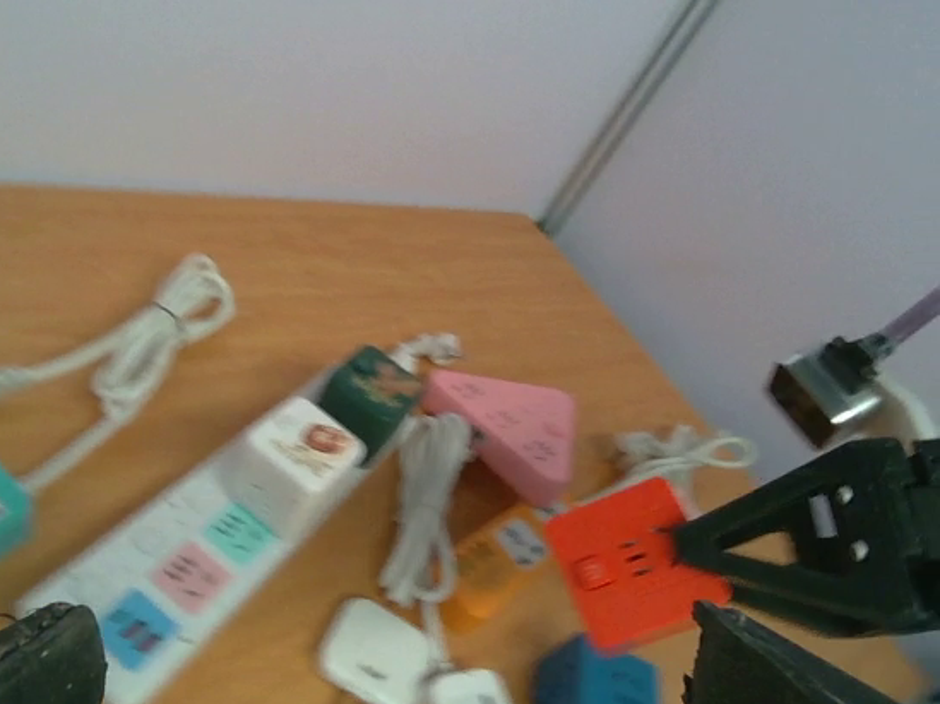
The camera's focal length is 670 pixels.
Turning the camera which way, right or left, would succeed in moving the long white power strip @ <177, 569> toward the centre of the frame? left
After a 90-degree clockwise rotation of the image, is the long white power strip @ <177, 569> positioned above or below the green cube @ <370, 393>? above
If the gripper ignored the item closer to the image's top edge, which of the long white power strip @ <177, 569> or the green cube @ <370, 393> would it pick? the long white power strip
